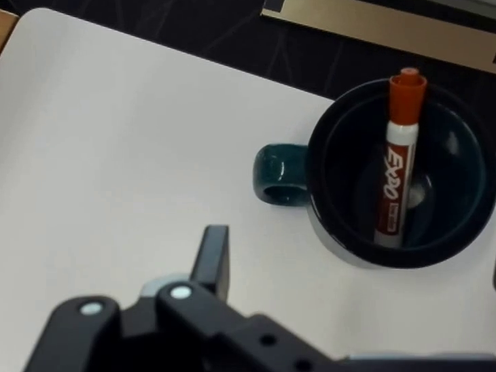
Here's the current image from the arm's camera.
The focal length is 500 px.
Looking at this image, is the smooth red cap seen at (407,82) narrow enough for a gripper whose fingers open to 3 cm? Yes
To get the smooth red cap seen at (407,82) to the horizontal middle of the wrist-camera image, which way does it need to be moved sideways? Left
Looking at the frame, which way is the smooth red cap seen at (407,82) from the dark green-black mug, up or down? Up
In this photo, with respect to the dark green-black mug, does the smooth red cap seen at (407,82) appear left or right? Right
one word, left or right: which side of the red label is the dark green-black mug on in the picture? Left
